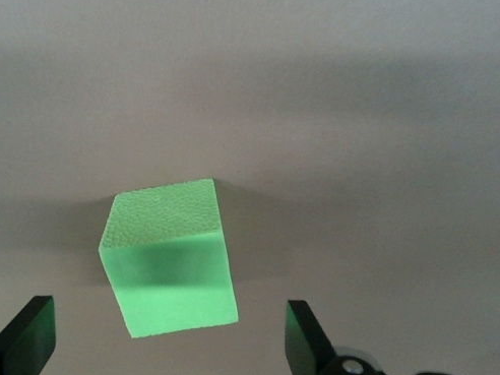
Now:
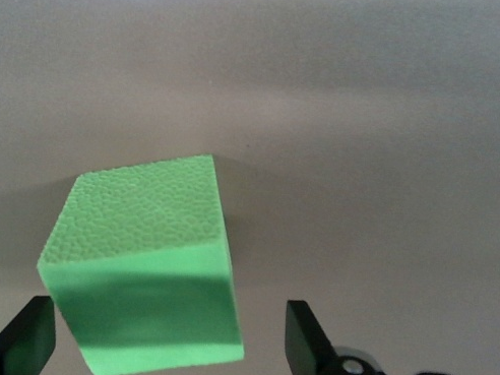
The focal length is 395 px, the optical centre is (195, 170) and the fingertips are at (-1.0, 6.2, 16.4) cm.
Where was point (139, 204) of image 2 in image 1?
[163, 211]
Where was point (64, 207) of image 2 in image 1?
[109, 215]
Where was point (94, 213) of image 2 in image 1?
[132, 218]
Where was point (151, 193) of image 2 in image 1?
[171, 204]
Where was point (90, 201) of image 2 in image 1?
[128, 211]
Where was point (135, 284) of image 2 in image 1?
[163, 262]
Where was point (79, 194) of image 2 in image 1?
[119, 207]
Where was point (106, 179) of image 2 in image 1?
[137, 196]
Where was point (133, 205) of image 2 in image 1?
[159, 212]
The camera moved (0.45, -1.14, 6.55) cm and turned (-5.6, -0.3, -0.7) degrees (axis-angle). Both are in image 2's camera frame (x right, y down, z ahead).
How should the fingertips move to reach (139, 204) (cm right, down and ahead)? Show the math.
Same point in image 1: (163, 211)
Lens distortion: small
With the camera's turn undone = (163, 211) rotated by (5.6, 0.3, 0.7) degrees = (165, 172)
Parallax in y = 172 − 204 = -32 px
Pixels from centre = 172 − 170 = 2 px
Depth = (focal length × move down − pixels from centre × move ahead) / parallax = (395 × (-1.14) − 2 × 6.55) / (-32) = (-450.3 − 13.1) / (-32) = -463.4 / (-32) = 14.5 cm
Right of the camera = (x − centre x) × depth / focal length = (139 − 195) × 14.5 / 395 = -2.1 cm
Down from the camera = (y − centre y) × depth / focal length = (204 − 170) × 14.5 / 395 = 1.2 cm
From the fingertips = (right, down, depth) − fingertips = (-2.1, 1.2, 14.5) − (-1.0, 6.2, 16.4) = (-1.1, -5.0, -1.9) cm
Is that point where the fingertips would close? no
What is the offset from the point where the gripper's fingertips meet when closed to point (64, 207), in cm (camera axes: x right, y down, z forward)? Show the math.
Same point in image 1: (109, 215)
Lens distortion: small
With the camera's turn undone = (109, 215) rotated by (5.6, 0.3, 0.7) degrees = (111, 175)
Parallax in x = 111 − 64 = 47 px
Pixels from centre = 111 − 195 = -84 px
Depth = (focal length × move right − pixels from centre × move ahead) / parallax = (395 × 0.45 − (-84) × 6.55) / 47 = (177.75 − (-550.2)) / 47 = 727.95 / 47 = 15.5 cm
Right of the camera = (x − centre x) × depth / focal length = (64 − 195) × 15.5 / 395 = -5.1 cm
Down from the camera = (y − centre y) × depth / focal length = (207 − 170) × 15.5 / 395 = 1.5 cm
From the fingertips = (right, down, depth) − fingertips = (-5.1, 1.5, 15.5) − (-1.0, 6.2, 16.4) = (-4.1, -4.7, -0.9) cm
Is that point where the fingertips would close? no
